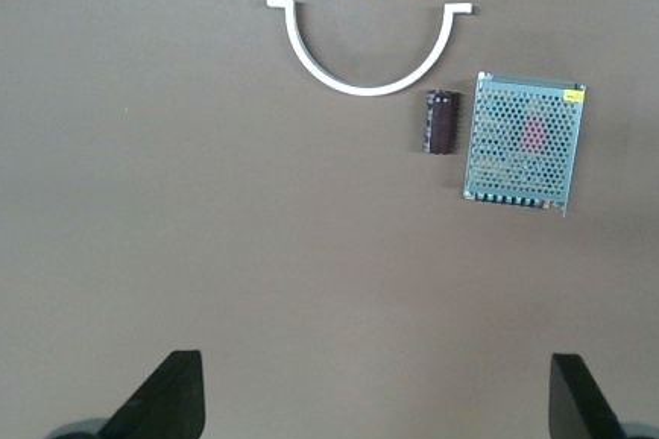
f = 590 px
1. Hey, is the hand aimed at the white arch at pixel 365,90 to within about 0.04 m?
nope
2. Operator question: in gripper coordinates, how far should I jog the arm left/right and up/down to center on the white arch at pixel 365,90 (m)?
Shift 0.038 m to the left and 0.097 m up.
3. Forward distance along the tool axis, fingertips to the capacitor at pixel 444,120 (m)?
That'd be 0.422 m.
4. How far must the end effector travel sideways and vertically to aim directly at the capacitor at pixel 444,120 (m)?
0.040 m to the right and 0.067 m up.
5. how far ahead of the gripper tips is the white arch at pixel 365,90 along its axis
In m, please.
Close to 0.424 m.
